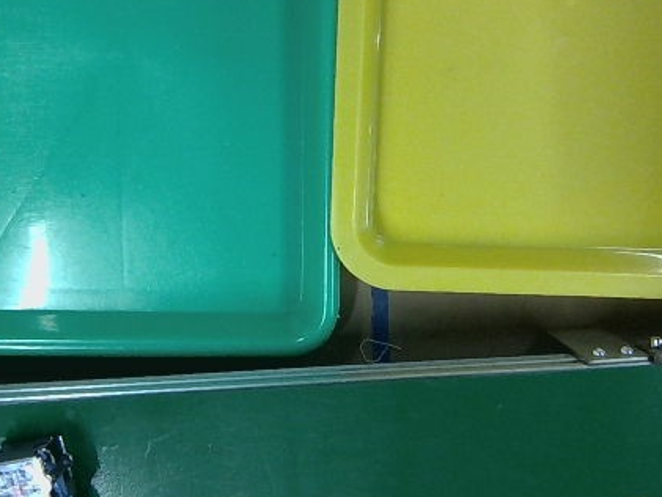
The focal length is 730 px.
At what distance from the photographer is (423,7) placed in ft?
1.353

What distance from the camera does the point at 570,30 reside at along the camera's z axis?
416 mm

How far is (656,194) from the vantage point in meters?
0.432

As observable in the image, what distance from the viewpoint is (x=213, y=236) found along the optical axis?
430 millimetres

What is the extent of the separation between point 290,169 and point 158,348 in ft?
0.417

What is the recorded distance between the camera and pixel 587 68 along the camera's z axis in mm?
420

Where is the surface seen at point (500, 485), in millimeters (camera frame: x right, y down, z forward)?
(89, 124, 381)

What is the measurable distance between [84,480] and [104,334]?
8.3 cm

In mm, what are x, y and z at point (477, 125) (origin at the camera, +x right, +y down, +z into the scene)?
(85, -71, 423)

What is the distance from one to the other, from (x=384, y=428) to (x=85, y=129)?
0.236 m

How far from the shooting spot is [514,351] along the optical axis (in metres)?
0.446

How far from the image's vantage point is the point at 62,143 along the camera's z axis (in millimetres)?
420

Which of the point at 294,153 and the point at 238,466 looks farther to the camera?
the point at 294,153

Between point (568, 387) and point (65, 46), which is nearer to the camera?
point (568, 387)

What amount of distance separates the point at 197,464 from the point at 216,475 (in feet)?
0.037

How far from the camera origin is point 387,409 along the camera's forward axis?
1.226 feet

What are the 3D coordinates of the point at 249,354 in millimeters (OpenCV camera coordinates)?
(-47, 61, 416)

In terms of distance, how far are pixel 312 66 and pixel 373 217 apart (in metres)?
0.092

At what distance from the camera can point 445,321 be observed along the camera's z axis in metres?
0.442

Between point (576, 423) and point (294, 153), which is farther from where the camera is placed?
point (294, 153)

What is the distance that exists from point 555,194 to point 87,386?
0.283 m
